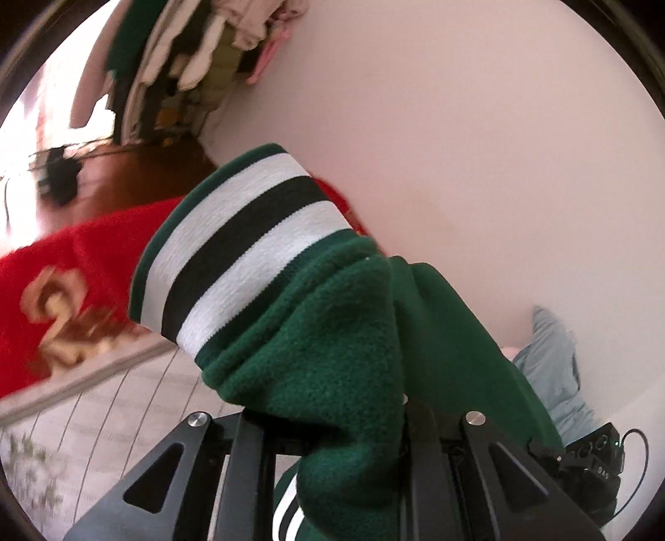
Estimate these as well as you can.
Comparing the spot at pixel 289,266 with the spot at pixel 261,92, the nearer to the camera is the spot at pixel 289,266.
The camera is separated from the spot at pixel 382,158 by 93.1 cm.
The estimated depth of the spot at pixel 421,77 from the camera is 71.5 cm.
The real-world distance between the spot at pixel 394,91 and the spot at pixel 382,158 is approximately 30.8 cm.
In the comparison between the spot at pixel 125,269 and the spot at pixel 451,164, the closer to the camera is the spot at pixel 125,269.
